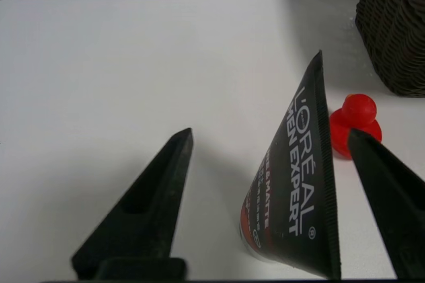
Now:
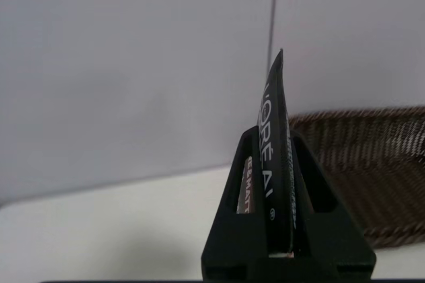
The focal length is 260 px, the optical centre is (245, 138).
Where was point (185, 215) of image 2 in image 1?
[217, 34]
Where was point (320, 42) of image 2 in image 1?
out of view
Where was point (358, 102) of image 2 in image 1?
out of view
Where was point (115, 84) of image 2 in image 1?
out of view
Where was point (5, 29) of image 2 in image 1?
out of view
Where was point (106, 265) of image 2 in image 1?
[122, 70]
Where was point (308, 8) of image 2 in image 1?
out of view
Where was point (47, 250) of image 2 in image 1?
[52, 48]
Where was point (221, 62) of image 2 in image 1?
out of view
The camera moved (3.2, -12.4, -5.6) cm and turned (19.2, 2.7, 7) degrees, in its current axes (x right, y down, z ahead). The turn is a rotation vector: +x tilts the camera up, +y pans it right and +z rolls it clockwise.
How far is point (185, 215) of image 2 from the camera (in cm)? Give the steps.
Same point in image 1: (217, 34)
Lens distortion: small
Without the rotation = (217, 34) rotated by (-19.2, -2.7, -7) degrees = (200, 130)
Shift in y = 130 - 215 = -85 px
Pixels from centre = 130 - 138 = -8 px
Depth = (focal length * move down - pixels from centre * move ahead) / shift = (260 * (-12.4) - (-8) * (-5.6)) / (-85) = (-3224 - 44.8) / (-85) = -3268.8 / (-85) = 38.5 cm
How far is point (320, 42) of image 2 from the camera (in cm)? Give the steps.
Same point in image 1: out of view, so can't triangulate
Depth by eye ~ 32.4 cm
